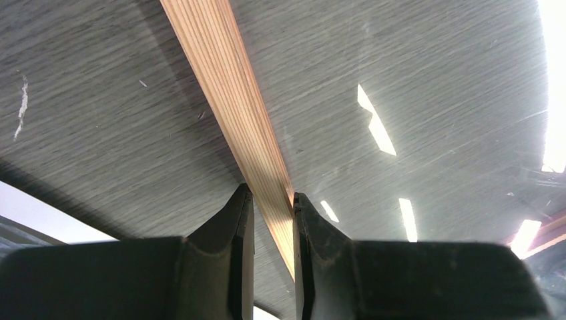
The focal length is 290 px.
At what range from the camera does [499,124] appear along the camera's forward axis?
0.641 feet

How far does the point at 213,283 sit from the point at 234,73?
0.08 metres

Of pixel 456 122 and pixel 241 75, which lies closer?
pixel 241 75

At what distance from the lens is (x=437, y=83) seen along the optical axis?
0.515ft

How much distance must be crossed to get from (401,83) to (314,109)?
4.9 centimetres

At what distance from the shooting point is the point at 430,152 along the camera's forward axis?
0.19 metres

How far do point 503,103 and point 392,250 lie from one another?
205mm

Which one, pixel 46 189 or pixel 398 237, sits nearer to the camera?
pixel 46 189

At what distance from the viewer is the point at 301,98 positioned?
136 mm

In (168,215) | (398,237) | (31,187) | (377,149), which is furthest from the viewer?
(398,237)

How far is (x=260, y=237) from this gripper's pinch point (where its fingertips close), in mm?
48

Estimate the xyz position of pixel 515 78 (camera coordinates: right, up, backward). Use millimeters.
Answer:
(143, 51, -175)

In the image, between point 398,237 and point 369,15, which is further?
point 398,237

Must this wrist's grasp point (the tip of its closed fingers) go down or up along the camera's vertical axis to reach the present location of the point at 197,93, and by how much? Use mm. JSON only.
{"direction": "up", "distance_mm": 46}

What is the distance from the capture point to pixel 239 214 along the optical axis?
0.10 m

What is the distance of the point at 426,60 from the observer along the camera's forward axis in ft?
0.48

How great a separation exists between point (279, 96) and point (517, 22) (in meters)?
0.13

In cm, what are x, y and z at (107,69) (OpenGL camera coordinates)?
(-6.4, 3.3, -10.4)

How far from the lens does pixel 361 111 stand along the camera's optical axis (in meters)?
0.15

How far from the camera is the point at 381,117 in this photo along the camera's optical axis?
158 millimetres

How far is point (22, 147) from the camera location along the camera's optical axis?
0.359 feet

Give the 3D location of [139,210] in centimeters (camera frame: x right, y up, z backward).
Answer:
(-7.2, -2.5, -14.3)

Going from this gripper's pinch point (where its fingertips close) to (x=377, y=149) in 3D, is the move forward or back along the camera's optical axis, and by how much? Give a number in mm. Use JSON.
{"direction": "forward", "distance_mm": 23}

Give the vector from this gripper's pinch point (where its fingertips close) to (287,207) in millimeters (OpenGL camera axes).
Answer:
(6, -7, -4)

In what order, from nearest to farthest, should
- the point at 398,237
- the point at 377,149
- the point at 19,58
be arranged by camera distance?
the point at 19,58, the point at 377,149, the point at 398,237

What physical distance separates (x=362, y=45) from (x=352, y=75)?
14mm
